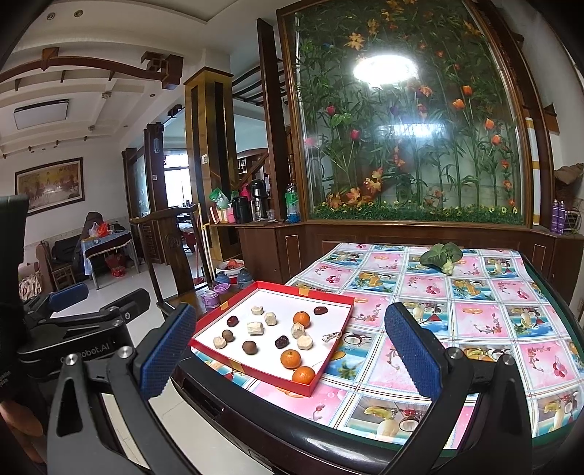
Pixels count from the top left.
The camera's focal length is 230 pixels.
What's the distance from my viewpoint to pixel (376, 165)?
a: 73 cm b: 145 cm c: 290 cm d: 36 cm
Answer: b
how about pixel (167, 263), is it farther than 660 cm from the camera
a: Yes b: No
Answer: b
What's the range from the camera to pixel (273, 247)?
a: 114 cm b: 182 cm c: 71 cm d: 45 cm
Answer: b
does pixel (118, 235) exceed 600 cm in distance from the camera
a: Yes b: No
Answer: b
